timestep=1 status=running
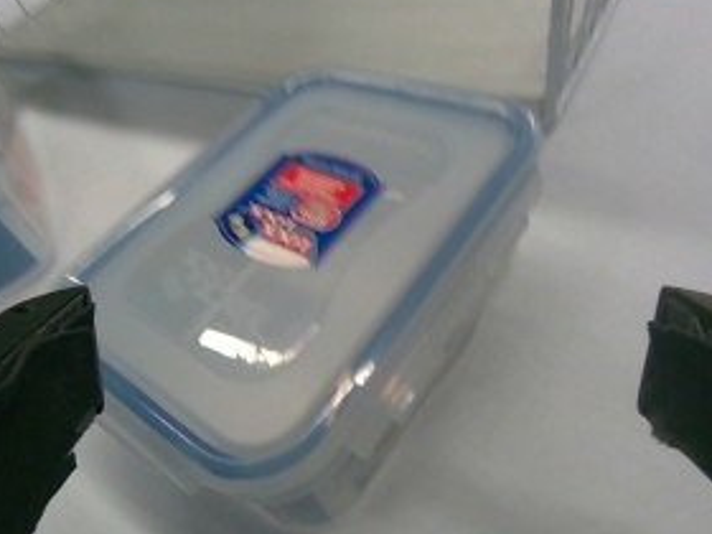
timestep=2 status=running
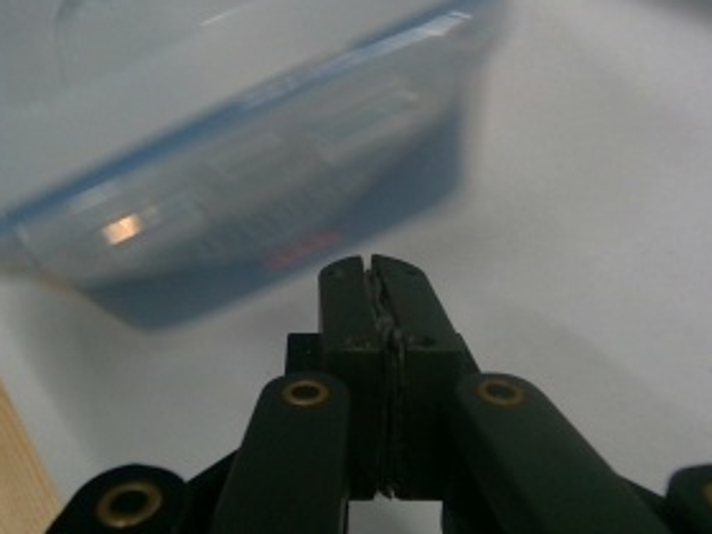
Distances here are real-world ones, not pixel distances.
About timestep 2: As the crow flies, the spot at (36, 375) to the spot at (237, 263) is three inches.
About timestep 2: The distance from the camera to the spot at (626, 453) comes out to five inches.
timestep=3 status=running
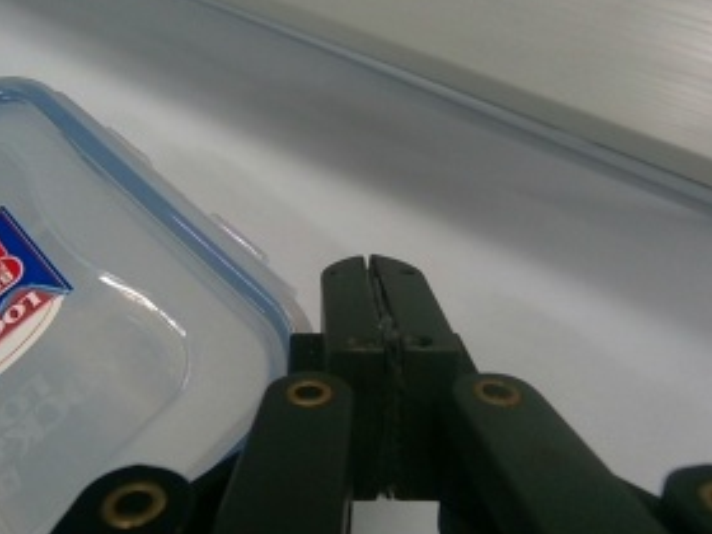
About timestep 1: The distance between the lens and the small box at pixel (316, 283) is five inches.
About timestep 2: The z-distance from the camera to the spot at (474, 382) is three inches.
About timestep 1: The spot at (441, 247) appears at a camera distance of five inches.
